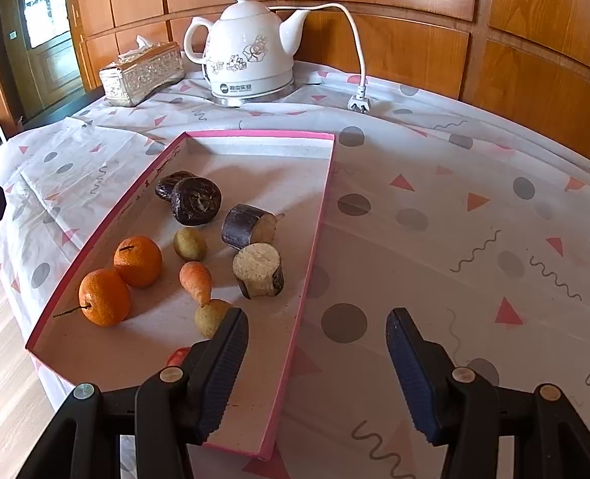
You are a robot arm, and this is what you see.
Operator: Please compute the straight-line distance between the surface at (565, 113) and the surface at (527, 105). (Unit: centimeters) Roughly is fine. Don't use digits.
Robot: Seven centimetres
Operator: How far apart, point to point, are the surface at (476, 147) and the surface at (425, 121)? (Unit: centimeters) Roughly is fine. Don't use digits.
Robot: Eleven centimetres
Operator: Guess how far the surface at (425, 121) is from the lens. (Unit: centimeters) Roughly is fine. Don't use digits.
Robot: Forty centimetres
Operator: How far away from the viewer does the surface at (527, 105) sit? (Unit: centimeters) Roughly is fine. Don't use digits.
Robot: Thirty-four centimetres
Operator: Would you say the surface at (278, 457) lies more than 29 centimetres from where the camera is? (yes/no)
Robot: No
